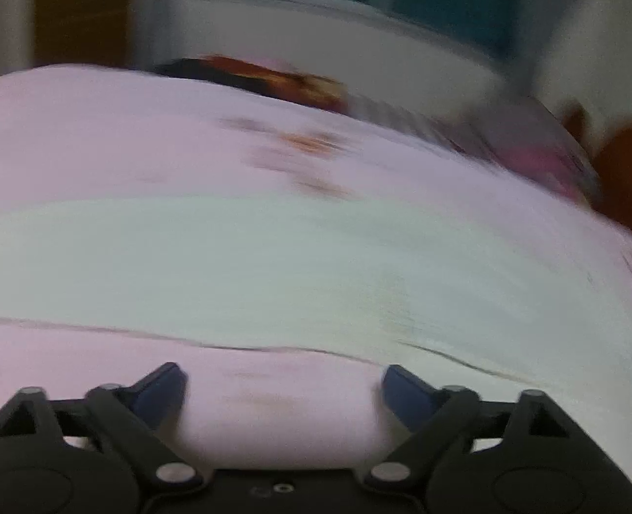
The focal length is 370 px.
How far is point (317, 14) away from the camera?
5.062 ft

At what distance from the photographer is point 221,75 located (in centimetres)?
100.9

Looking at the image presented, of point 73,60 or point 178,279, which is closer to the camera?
point 178,279

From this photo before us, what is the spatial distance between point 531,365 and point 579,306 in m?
0.156

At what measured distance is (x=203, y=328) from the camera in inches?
7.44

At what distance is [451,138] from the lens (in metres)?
1.577

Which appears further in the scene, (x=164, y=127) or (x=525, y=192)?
(x=525, y=192)

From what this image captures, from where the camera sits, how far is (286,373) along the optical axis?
18.3cm

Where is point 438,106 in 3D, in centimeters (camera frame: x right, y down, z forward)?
(67.3, -81.7, 177.7)

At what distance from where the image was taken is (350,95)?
67.54 inches

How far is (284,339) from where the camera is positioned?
7.85 inches

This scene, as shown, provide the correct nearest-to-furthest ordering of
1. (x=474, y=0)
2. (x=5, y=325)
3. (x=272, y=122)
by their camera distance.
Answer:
1. (x=5, y=325)
2. (x=272, y=122)
3. (x=474, y=0)

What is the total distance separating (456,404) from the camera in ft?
0.291

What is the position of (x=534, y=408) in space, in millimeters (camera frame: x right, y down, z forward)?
(62, 40, 81)

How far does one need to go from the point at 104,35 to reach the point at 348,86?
54.59 inches

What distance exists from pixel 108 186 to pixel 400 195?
0.909ft

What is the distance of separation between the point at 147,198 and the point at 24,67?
2.425 metres

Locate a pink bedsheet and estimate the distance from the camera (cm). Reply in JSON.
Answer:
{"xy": [96, 144], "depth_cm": 30.0}
